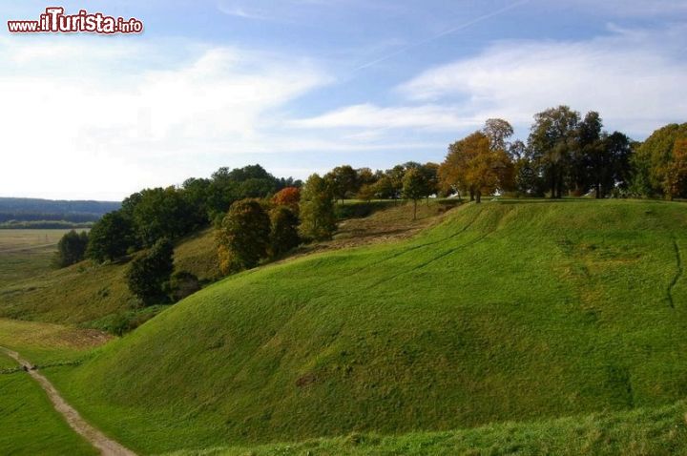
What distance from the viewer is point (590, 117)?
64.4 meters

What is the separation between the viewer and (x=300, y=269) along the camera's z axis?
144 feet

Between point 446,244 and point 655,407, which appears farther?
point 446,244

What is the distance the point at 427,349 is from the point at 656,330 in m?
12.0

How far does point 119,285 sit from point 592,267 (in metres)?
63.0

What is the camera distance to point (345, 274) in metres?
41.2

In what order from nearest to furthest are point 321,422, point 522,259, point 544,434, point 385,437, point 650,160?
1. point 544,434
2. point 385,437
3. point 321,422
4. point 522,259
5. point 650,160

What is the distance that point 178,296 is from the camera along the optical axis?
62.4 m

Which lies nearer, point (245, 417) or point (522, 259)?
point (245, 417)

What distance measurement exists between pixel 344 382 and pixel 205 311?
15.6 metres

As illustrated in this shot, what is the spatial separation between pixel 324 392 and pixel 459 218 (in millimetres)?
28250

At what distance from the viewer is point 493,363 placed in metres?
27.0

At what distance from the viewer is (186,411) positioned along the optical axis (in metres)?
28.4

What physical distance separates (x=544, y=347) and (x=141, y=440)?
67.8ft

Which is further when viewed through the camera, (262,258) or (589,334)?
(262,258)

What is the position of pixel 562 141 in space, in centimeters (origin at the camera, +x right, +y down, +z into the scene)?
(2620, -1033, 6391)

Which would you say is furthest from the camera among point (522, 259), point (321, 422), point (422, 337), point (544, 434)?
point (522, 259)

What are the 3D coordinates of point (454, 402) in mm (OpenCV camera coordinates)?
(5161, 8085, 24797)

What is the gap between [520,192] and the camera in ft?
232

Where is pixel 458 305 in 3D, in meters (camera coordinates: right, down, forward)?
(6.94, 4.70, 32.25)

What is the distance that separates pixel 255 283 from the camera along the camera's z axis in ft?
138

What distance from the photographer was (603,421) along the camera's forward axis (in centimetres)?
1652

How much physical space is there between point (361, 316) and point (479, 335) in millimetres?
7235
